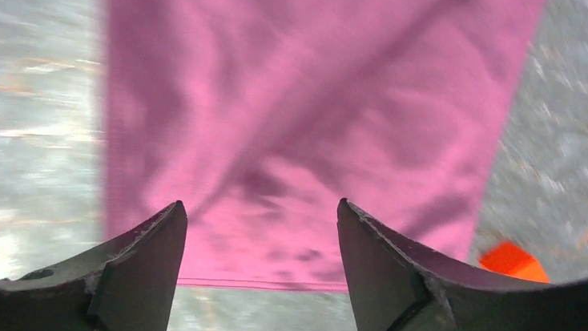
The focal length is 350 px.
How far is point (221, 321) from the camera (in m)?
0.240
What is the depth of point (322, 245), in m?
0.232
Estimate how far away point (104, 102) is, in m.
0.195
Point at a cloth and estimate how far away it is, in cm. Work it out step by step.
Location: (308, 90)
Edges: (106, 133), (500, 133)
Apparent size = 500 − 106 = 394 px
Actual size ≈ 24.4 cm
Distance = focal length × actual size ÷ apparent size = 350 × 24.4 ÷ 394 = 21.7 cm
